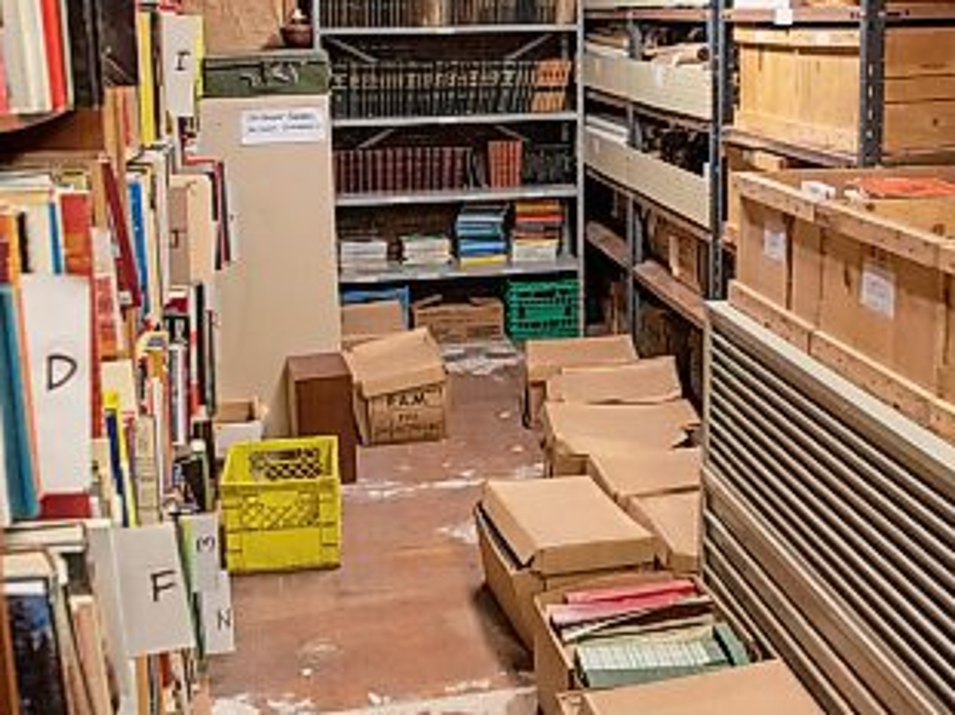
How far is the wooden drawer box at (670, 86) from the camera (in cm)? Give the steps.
Endpoints: (637, 99), (712, 99)
Physical span: about 26.1 cm
Span in pixels = 712 - 637 = 75 px
Focal length: about 1200 px
Distance = focal length * physical span / span in pixels = 1200 * 26.1 / 75 = 417.6 cm
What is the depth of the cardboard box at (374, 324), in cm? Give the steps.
Endpoints: (341, 326), (407, 319)
Physical span: about 28.1 cm
Span in pixels = sqrt((407 - 341)^2 + (326 - 319)^2) = 66 px
Distance = focal length * physical span / span in pixels = 1200 * 28.1 / 66 = 510.9 cm
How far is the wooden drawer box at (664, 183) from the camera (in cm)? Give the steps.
Endpoints: (627, 152), (710, 194)
Physical span: about 32.9 cm
Span in pixels = sqrt((710 - 627)^2 + (194 - 152)^2) = 93 px
Distance = focal length * physical span / span in pixels = 1200 * 32.9 / 93 = 424.5 cm
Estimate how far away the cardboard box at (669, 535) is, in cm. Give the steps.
Endpoints: (680, 491), (680, 573)
Physical span: about 19.7 cm
Span in pixels = 573 - 491 = 82 px
Distance = focal length * physical span / span in pixels = 1200 * 19.7 / 82 = 288.3 cm
